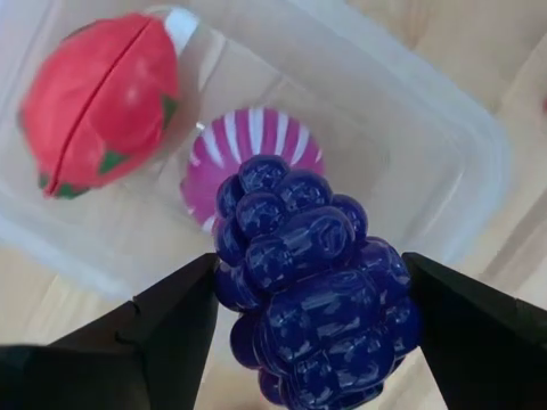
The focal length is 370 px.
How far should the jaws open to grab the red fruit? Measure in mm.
Approximately 56 millimetres.

